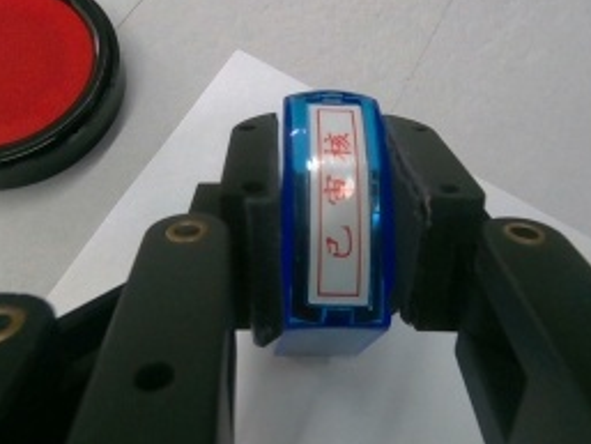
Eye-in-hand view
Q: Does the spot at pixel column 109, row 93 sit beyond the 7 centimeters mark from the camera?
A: yes
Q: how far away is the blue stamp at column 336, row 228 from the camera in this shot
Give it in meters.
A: 0.099 meters
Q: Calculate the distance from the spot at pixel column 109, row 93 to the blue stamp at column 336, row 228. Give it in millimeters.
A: 83 millimeters
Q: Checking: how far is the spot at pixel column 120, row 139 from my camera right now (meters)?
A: 0.147 meters
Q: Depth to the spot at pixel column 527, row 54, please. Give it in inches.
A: 6.9 inches
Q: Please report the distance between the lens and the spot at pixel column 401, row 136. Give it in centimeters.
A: 10.6 centimeters
